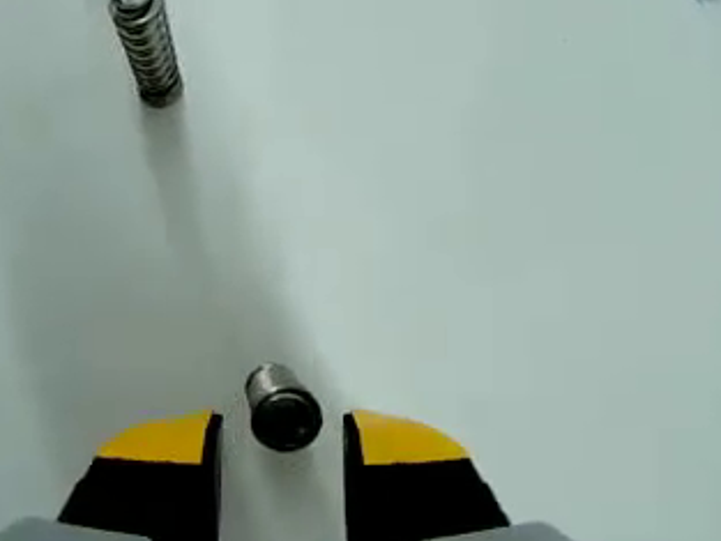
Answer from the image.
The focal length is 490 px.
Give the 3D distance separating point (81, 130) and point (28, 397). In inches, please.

3.8 inches

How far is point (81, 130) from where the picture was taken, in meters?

0.146 meters

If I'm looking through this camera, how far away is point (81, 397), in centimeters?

13.8 centimeters

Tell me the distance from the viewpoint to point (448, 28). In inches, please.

7.3 inches

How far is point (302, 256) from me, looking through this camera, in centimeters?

16.1 centimeters

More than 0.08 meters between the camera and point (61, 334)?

Yes

